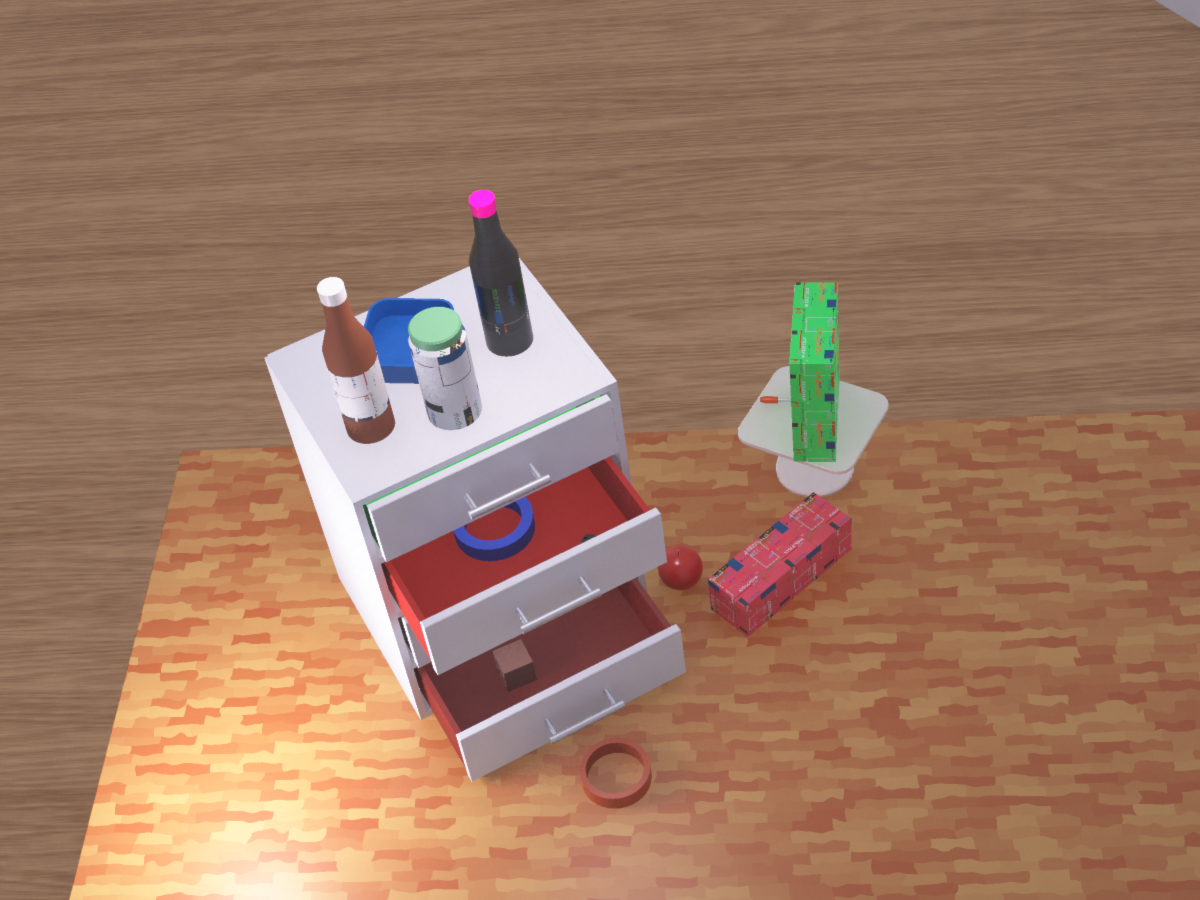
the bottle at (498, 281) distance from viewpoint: 7.3 feet.
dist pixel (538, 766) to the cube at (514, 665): 0.5 feet.
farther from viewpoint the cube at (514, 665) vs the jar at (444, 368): The cube.
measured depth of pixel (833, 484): 8.9 feet.
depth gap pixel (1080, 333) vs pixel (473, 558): 4.9 feet.
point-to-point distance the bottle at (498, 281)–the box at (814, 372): 1.6 feet.
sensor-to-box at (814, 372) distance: 8.1 feet.
